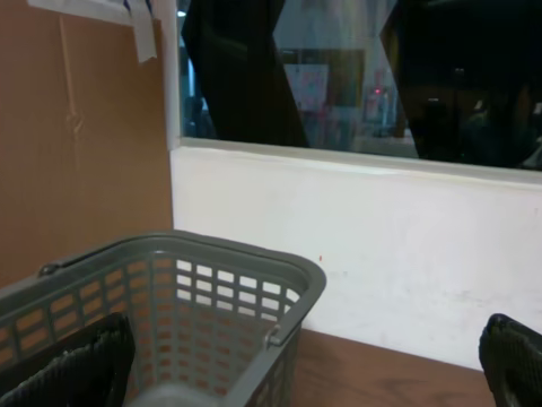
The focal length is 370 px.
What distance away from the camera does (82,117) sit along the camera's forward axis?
1.958 ft

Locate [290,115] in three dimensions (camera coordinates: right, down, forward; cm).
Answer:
(4.1, -17.2, 72.0)

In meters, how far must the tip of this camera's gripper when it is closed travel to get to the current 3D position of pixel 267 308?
0.41

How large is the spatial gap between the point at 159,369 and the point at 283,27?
2.031ft

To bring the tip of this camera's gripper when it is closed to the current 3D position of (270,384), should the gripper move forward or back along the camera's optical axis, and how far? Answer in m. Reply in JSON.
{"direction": "forward", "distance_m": 0.261}

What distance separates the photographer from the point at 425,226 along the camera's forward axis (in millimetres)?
629

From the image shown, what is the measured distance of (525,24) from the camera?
53.0 cm

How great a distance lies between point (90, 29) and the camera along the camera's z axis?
592mm

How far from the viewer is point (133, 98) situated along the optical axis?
688 mm

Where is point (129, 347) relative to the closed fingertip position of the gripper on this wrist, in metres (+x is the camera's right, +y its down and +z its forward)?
(-0.047, 0.006, 0.009)

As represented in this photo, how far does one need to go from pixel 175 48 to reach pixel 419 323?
0.73 metres

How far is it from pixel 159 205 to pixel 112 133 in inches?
7.27

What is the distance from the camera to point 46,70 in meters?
0.54

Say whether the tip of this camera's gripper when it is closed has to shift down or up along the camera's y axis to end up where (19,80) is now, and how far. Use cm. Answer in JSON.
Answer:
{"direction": "up", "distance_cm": 19.4}

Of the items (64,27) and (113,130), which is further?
(113,130)

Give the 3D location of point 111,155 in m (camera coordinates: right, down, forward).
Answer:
(-0.272, -0.082, 0.654)

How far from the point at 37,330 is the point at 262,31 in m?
0.59

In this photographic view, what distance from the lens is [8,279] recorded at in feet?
1.71

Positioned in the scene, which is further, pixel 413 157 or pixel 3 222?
pixel 413 157

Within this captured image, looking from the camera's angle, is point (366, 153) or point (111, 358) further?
point (366, 153)

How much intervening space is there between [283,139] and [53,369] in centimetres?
68.6

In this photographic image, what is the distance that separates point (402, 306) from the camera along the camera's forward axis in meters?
0.68

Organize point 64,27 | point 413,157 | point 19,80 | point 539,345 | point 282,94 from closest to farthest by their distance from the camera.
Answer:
point 539,345 → point 19,80 → point 64,27 → point 413,157 → point 282,94

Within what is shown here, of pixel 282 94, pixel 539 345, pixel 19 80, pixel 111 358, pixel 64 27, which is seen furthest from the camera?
pixel 282 94

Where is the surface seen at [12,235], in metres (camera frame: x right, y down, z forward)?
(-0.344, 0.043, 0.520)

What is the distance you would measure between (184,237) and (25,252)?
0.22 metres

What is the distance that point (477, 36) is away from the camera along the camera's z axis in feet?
1.84
